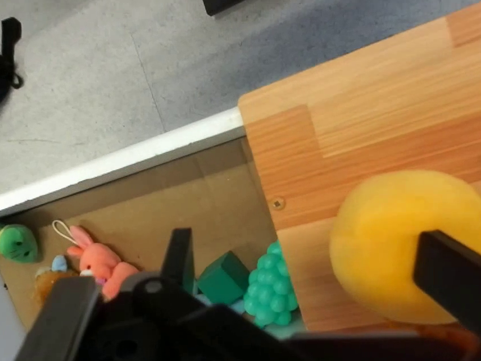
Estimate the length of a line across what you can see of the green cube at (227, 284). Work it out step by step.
Actual size ~ 3.6 cm
Opposite edges: (210, 264), (239, 298)
Size in the image = sqrt((239 - 210)**2 + (298 - 264)**2) = 45 px
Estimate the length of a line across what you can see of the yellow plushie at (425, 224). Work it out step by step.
Actual size ~ 6.3 cm
Opposite edges: (365, 306), (459, 179)
Size in the image = sqrt((459 - 365)**2 + (306 - 179)**2) = 158 px
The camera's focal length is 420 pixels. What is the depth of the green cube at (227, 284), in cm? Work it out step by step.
Distance = focal length * actual size / size in the image = 420 * 3.6 / 45 = 33.6 cm
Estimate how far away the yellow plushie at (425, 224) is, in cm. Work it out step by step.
Distance = focal length * actual size / size in the image = 420 * 6.3 / 158 = 16.7 cm
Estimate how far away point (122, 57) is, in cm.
88.2
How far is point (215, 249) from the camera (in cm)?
35.8
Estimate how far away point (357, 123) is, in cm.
20.6
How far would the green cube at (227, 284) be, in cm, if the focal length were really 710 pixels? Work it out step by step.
Distance = focal length * actual size / size in the image = 710 * 3.6 / 45 = 56.8 cm
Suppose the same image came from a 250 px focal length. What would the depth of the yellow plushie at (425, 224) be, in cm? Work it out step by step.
Distance = focal length * actual size / size in the image = 250 * 6.3 / 158 = 10.0 cm
